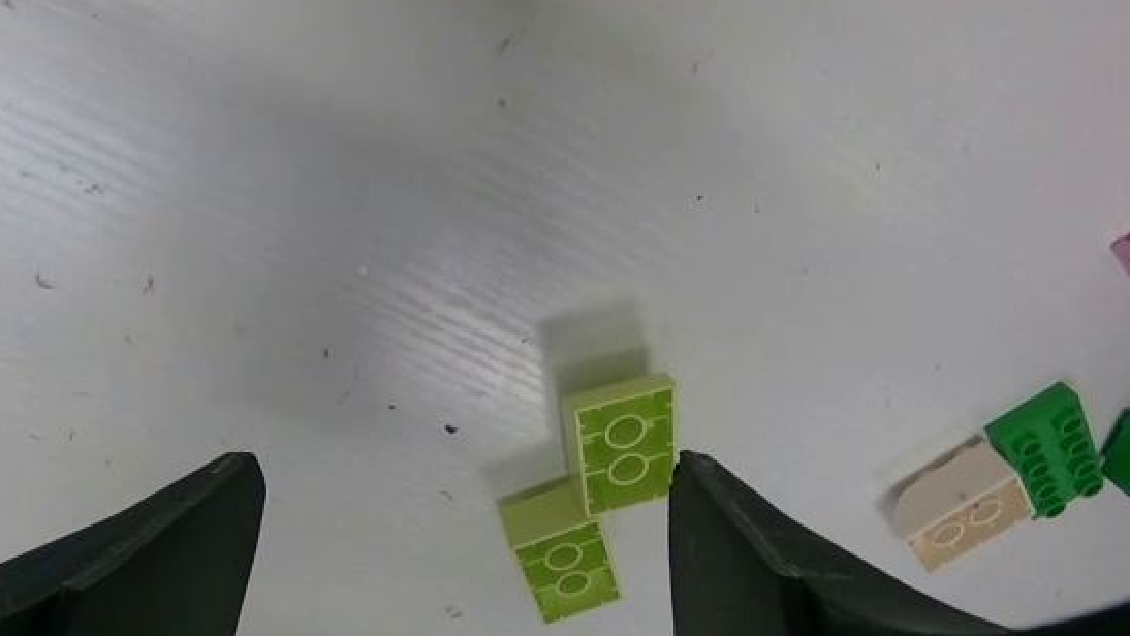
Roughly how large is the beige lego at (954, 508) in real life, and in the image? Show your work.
True size ≈ 4.6 cm
Endpoints: (905, 540), (1013, 472)
Apparent size = √((1013 - 905)² + (540 - 472)²) = 128 px
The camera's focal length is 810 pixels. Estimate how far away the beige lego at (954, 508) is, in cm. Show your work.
Depth = focal length · true size / apparent size = 810 · 4.6 / 128 = 29.1 cm
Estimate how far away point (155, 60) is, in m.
0.182
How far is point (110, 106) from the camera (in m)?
0.186
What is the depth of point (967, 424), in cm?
30.8
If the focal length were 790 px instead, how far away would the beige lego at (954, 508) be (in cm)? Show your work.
Depth = focal length · true size / apparent size = 790 · 4.6 / 128 = 28.4 cm
